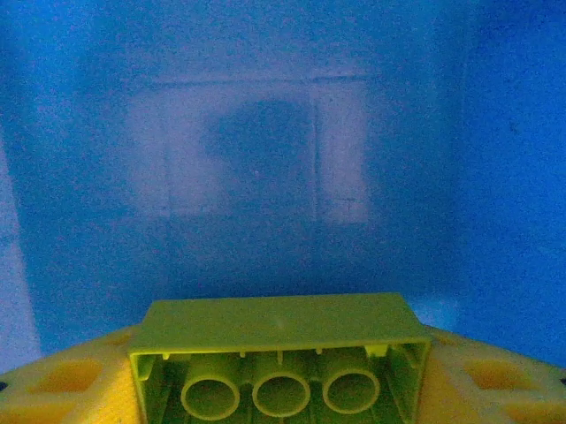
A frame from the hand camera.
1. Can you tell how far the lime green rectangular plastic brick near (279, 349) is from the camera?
The camera is 7.2 centimeters from the lime green rectangular plastic brick near (279, 349).
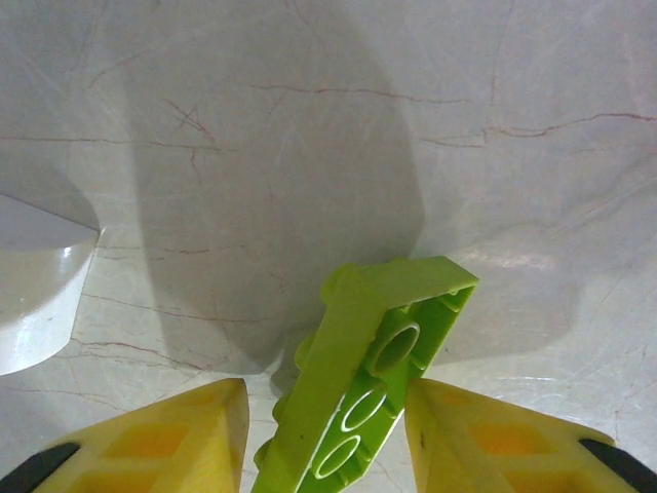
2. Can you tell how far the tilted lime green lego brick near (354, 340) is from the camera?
The camera is 6.8 centimeters from the tilted lime green lego brick near (354, 340).
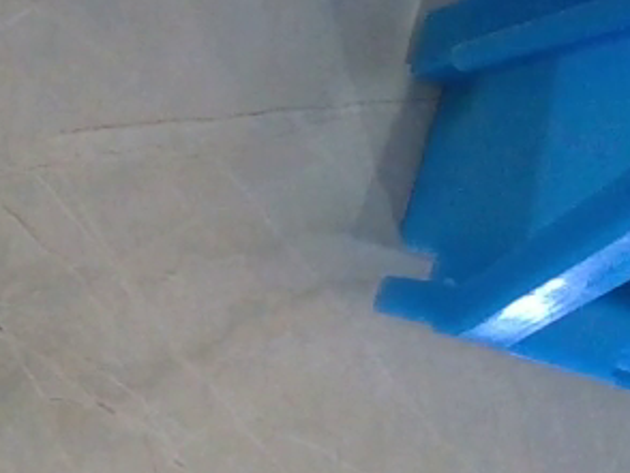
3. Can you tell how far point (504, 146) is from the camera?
The camera is 18.6 centimeters from point (504, 146).
